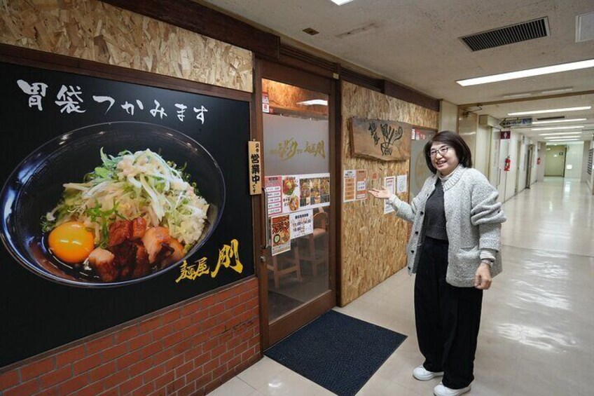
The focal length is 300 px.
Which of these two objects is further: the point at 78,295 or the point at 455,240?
the point at 455,240

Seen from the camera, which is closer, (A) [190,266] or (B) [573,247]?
(A) [190,266]

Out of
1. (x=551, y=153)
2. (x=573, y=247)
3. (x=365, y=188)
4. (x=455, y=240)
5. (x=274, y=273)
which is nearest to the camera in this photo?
(x=455, y=240)

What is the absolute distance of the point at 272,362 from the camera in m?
2.50

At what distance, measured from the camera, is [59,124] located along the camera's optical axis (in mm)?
1440

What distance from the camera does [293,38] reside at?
8.54 ft

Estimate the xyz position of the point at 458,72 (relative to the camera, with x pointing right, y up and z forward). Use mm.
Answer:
(1978, 1536, 3705)

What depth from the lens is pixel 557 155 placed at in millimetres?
23344

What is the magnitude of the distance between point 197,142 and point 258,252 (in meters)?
0.99

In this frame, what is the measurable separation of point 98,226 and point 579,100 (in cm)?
747

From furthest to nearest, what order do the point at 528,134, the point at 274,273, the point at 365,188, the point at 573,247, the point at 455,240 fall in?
the point at 528,134 → the point at 573,247 → the point at 365,188 → the point at 274,273 → the point at 455,240

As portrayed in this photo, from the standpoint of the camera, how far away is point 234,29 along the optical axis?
2.13 m

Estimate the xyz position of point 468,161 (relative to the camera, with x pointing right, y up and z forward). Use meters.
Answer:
(1.16, 0.25, 2.05)

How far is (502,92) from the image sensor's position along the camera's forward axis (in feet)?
15.9

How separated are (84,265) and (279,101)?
6.18 ft

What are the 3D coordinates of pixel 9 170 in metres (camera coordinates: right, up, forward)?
(-1.26, 0.12, 1.33)

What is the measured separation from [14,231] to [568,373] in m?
3.69

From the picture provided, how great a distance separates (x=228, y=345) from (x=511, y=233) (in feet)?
21.7

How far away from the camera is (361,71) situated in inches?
139

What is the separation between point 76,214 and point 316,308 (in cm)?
240

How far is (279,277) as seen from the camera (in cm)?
292

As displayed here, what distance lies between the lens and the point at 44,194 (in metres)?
1.43

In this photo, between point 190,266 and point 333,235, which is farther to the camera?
point 333,235
